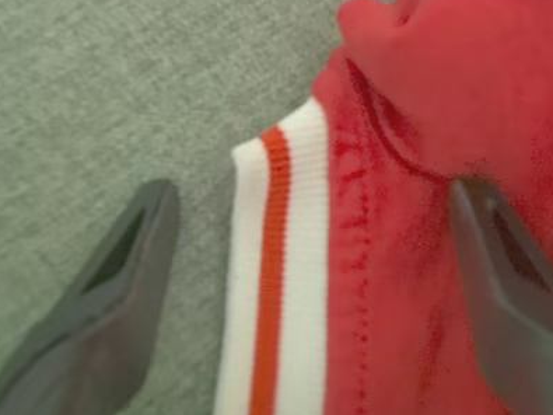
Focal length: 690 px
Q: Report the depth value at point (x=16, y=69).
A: 10.7 cm
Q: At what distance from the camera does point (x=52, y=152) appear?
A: 10.4 cm
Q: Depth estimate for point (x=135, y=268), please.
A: 8.9 cm
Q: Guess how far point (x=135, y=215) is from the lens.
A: 9.8 cm
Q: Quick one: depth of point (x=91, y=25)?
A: 11.1 cm
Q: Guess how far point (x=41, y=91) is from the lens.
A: 10.6 cm
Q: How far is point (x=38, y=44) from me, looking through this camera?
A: 10.9 cm
